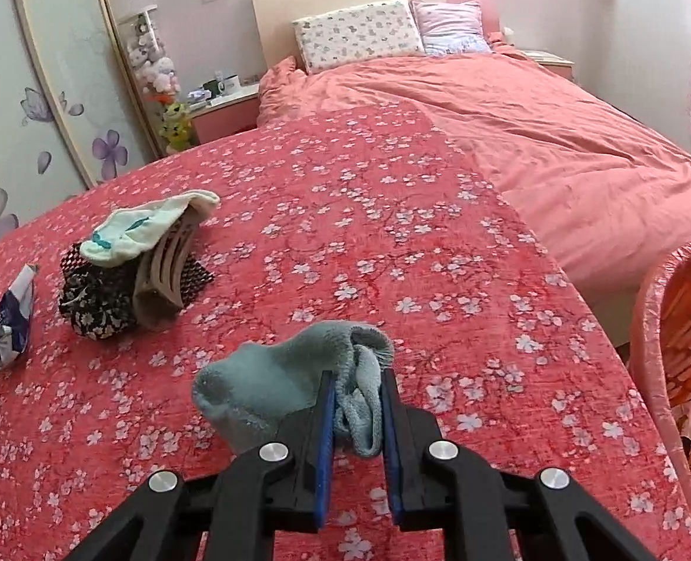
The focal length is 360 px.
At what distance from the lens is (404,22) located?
5.242ft

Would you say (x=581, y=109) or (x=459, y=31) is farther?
(x=459, y=31)

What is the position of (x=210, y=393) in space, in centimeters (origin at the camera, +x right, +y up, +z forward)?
(-5.0, -4.1, 12.2)

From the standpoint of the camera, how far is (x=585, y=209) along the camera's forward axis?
0.581m

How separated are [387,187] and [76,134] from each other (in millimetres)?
1682

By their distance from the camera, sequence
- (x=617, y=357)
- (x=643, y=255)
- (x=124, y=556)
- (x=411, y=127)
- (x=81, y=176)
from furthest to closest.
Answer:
(x=81, y=176) > (x=643, y=255) > (x=411, y=127) > (x=617, y=357) > (x=124, y=556)

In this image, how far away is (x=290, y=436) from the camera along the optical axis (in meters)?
0.081

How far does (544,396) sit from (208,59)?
2.311 m

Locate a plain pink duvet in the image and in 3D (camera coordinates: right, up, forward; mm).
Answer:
[566, 143], at (607, 387, 822)

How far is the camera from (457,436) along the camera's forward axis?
0.432 feet

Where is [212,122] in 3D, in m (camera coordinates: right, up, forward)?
(-0.722, 0.854, 1.730)

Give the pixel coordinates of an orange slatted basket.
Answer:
(654, 334)

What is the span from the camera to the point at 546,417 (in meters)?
0.128

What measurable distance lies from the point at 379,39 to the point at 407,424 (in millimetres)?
2030

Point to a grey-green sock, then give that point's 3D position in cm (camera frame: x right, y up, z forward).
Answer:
[289, 380], at (-1.8, -3.3, 11.5)

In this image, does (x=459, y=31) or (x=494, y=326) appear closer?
(x=494, y=326)

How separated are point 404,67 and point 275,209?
162.1 cm

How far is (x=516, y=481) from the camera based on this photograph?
0.063 metres

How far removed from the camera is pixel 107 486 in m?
0.130

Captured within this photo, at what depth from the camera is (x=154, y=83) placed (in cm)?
162.9

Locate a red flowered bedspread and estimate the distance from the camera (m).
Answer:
(388, 214), 0.244 m
